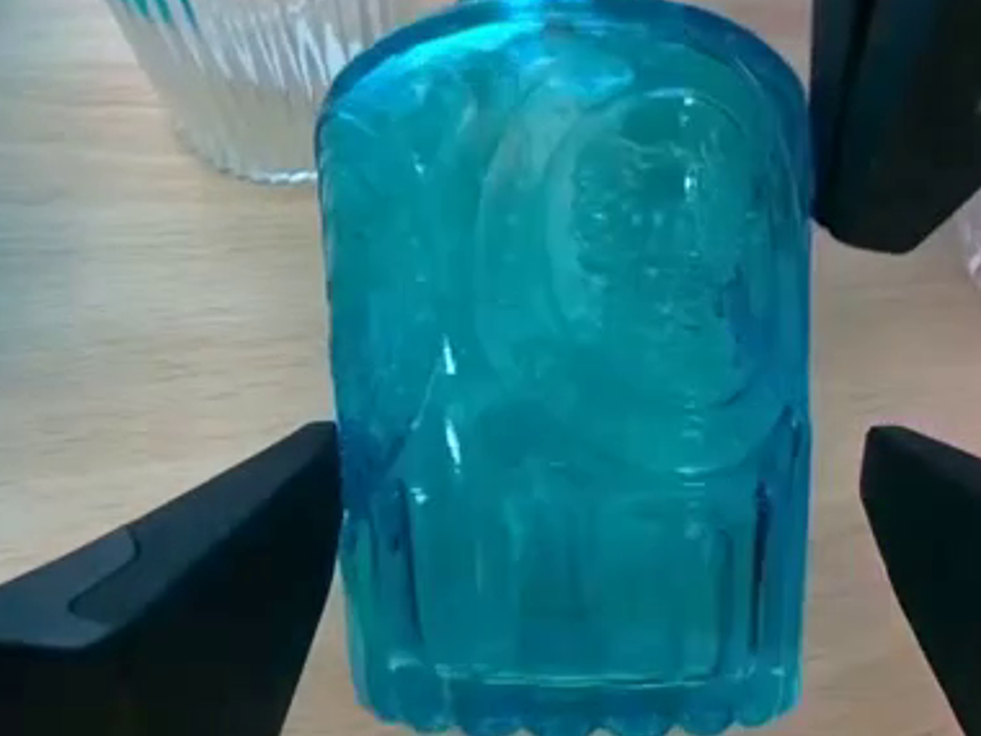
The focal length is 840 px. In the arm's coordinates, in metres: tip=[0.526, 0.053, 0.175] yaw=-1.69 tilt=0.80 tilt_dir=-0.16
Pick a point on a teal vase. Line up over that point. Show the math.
Teal vase: at (566, 355)
Spot straight below the gripper: (603, 456)
Offset right in the image ≈ -0.007 m
Offset up in the image ≈ 0.002 m
Image right, in the arm's axes = (cos(yaw), sin(yaw)) = (cos(-1.69), sin(-1.69)) = (-0.119, -0.993)
Image up, in the arm's axes = (-sin(yaw), cos(yaw)) = (0.993, -0.119)
Move = offset right × image right + offset up × image up = -0.007 × (-0.119, -0.993) + 0.002 × (0.993, -0.119) = (0.003, 0.007) m
Goal = tip + move = (0.526, 0.053) + (0.003, 0.007) = (0.529, 0.060) m
Distance to move = √(0.003² + 0.007²) = 0.008 m
Lined up before the move (within 0.02 m)? 0.008 < 0.02, so yes
